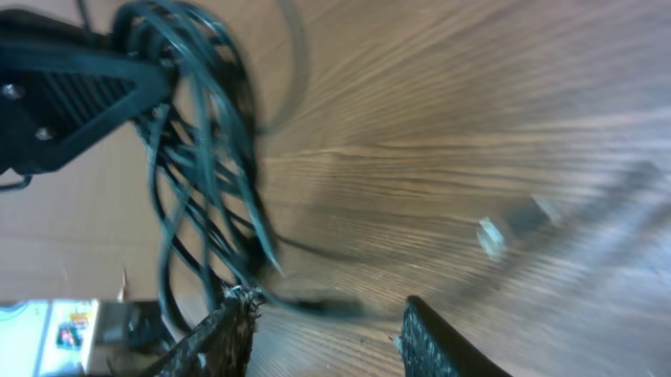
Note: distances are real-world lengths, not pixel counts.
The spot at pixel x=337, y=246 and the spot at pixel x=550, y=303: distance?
Roughly 21.9 cm.
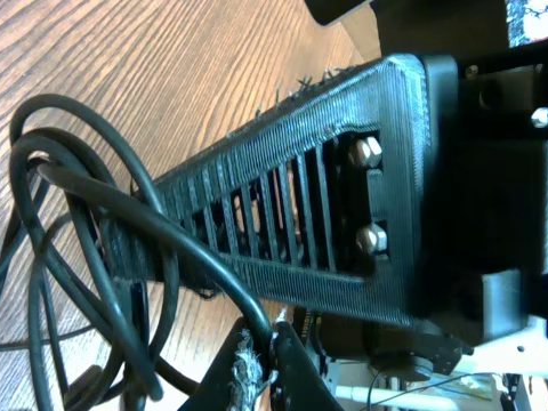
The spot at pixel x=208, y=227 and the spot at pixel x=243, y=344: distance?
Roughly 2.7 cm.
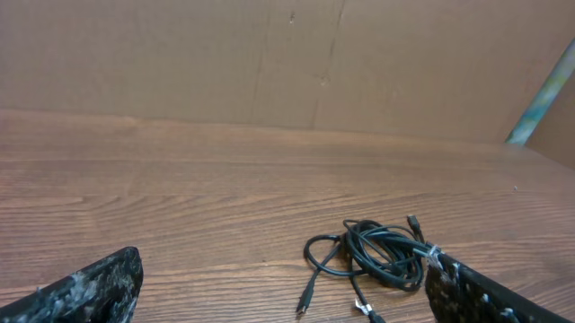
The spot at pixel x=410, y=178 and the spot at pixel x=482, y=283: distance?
Roughly 52.7 cm.
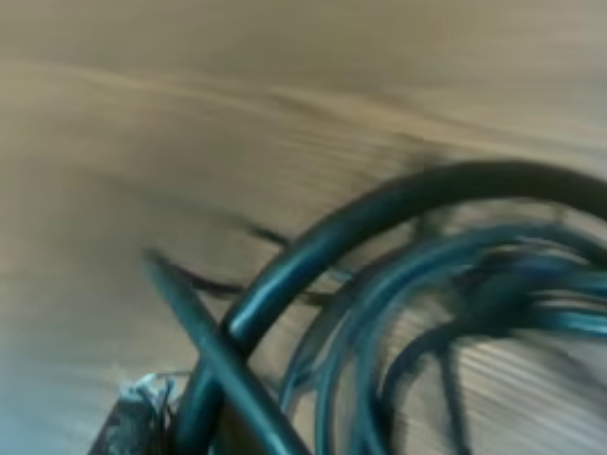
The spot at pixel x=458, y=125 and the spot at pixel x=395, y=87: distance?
Roughly 4.1 cm.
